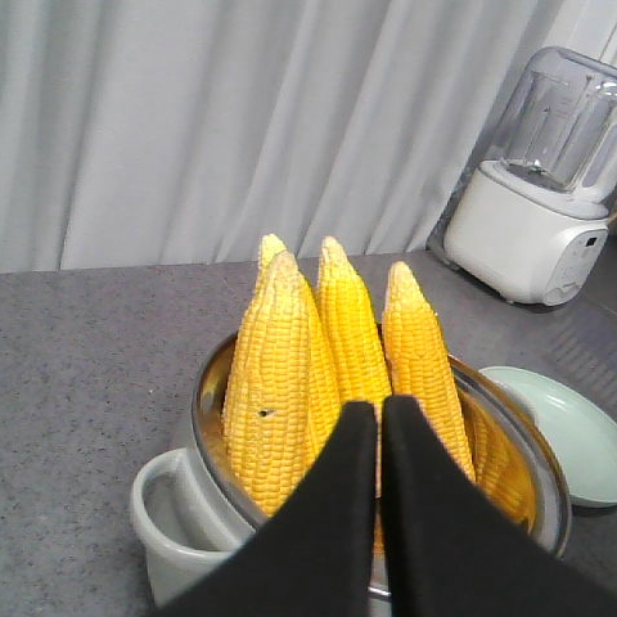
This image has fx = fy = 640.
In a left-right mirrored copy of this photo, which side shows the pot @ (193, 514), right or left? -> right
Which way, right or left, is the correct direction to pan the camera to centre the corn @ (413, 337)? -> right
